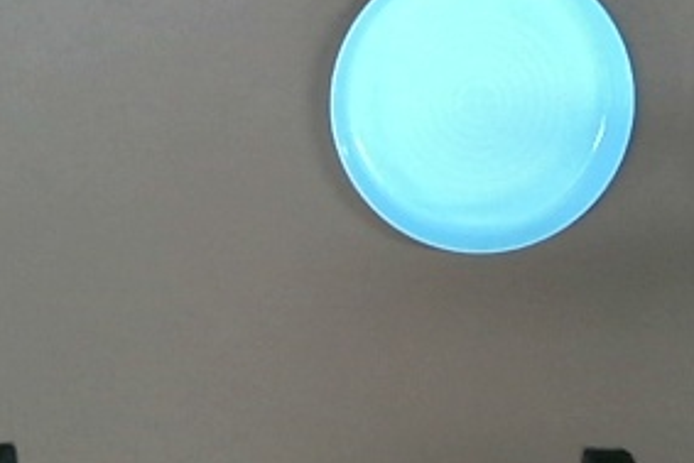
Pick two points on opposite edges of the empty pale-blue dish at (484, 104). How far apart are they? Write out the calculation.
Real size: about 18.7 cm
Edges: (329, 101), (633, 101)
Apparent size = 633 - 329 = 304 px
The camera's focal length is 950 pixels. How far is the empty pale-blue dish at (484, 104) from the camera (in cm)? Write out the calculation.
Distance = focal length * real size / apparent size = 950 * 18.7 / 304 = 58.4 cm
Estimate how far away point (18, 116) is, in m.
0.599
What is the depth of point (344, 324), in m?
0.616
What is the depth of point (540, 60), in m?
0.591
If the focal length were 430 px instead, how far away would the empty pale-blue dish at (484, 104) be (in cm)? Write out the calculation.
Distance = focal length * real size / apparent size = 430 * 18.7 / 304 = 26.5 cm
